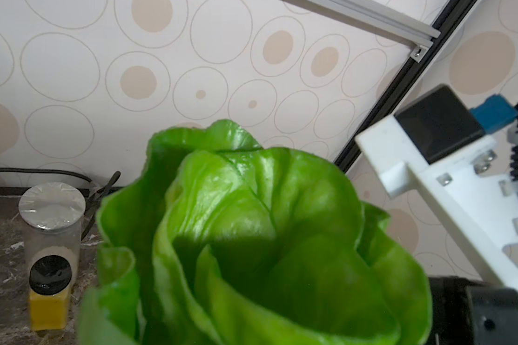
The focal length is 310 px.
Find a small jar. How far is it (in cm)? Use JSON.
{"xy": [50, 242], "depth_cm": 36.7}
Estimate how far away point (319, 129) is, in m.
0.744
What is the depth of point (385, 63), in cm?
66.9
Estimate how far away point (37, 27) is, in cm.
42.2
